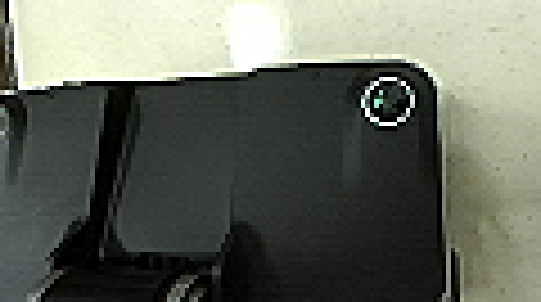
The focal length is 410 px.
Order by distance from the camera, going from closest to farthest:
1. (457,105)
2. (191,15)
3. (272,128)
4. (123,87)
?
(272,128) < (123,87) < (457,105) < (191,15)

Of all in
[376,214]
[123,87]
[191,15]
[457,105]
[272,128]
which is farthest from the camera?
[191,15]

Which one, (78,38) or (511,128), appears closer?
(511,128)

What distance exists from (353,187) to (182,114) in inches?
10.02

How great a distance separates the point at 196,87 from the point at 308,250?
26.8cm

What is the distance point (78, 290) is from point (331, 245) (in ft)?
0.80

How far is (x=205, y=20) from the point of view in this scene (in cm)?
85.4

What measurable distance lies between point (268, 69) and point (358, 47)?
31.7cm

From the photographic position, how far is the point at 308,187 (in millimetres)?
439

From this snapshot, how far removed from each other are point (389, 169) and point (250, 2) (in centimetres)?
54.3

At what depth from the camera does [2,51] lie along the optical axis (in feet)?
3.33

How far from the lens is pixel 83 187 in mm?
547

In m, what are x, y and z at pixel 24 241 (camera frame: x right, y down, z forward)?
(-0.319, 0.119, 0.560)

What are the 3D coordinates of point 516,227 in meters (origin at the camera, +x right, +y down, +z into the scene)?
(0.400, 0.125, 0.629)

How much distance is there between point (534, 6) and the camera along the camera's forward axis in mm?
657

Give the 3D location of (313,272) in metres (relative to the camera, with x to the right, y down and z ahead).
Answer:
(0.045, 0.126, 0.416)

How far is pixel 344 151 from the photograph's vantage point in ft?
1.43

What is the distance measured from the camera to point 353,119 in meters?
0.44

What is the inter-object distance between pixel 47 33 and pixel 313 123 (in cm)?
80.4

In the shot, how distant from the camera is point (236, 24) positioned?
0.83m

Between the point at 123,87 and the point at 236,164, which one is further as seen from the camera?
the point at 123,87

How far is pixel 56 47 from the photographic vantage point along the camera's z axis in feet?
3.18

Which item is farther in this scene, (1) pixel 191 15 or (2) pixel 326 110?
(1) pixel 191 15
